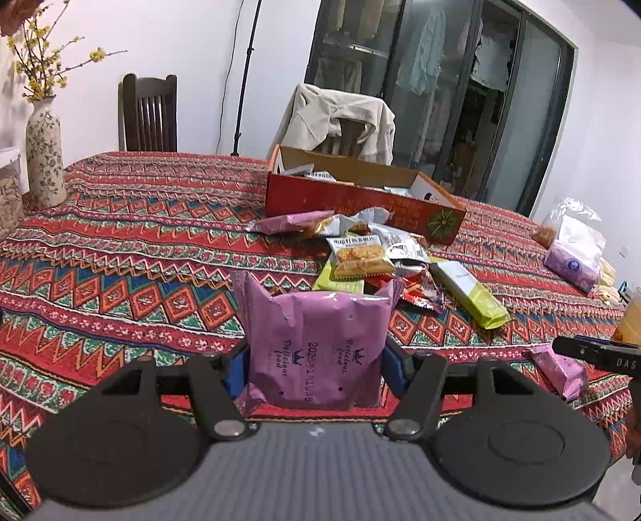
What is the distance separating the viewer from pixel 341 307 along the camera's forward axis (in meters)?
0.11

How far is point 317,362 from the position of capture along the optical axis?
118mm

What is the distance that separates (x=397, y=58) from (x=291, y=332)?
224.4 centimetres

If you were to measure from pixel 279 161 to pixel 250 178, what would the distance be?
7.5 cm

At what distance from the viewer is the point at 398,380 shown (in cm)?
9.7

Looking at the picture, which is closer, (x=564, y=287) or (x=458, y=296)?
(x=458, y=296)

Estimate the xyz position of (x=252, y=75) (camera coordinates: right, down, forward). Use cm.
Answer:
(-39.8, -116.4, 151.7)

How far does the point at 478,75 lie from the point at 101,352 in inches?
131.94

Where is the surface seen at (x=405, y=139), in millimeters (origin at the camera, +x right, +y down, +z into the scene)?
(774, -1131, 2413)

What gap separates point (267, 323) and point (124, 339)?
168mm

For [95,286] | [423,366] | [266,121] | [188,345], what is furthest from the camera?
[266,121]

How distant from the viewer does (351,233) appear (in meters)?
0.39

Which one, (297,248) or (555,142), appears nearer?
(297,248)

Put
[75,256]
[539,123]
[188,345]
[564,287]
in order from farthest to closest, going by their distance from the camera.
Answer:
[539,123] > [564,287] > [75,256] > [188,345]

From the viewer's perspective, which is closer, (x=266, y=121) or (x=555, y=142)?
(x=266, y=121)

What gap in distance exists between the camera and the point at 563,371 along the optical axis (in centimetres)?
22.2

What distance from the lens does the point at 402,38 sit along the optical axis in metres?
1.60

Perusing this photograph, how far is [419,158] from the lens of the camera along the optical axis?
96.78 inches

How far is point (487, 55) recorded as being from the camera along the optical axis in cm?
206.5

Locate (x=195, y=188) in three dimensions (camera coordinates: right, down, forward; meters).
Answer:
(-0.218, -0.140, 0.491)

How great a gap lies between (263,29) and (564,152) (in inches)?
106.07

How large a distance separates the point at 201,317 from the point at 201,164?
0.48m

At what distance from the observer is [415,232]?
461mm
